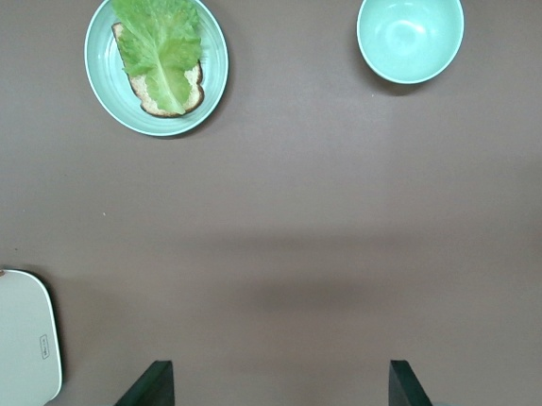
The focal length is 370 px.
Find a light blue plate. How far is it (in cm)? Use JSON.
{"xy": [410, 38], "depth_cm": 50.8}
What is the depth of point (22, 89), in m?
0.541
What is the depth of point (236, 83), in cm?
53.2
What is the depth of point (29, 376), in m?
0.536
